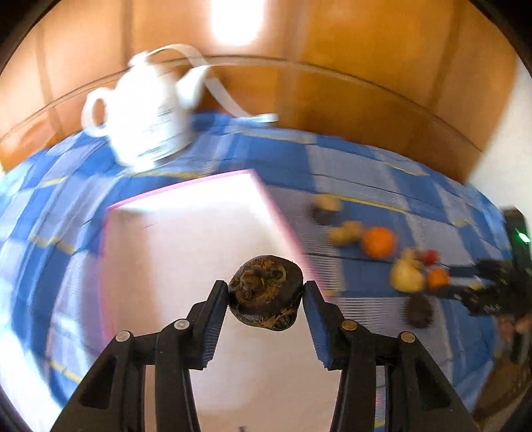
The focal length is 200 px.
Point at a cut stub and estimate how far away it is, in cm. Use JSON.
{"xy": [266, 287], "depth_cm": 10.4}
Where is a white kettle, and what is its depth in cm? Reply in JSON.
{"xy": [148, 116], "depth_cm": 22.6}
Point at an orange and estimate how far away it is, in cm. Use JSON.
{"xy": [379, 240], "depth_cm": 21.9}
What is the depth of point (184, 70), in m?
0.316
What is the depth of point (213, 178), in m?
0.241
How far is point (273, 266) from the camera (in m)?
0.113
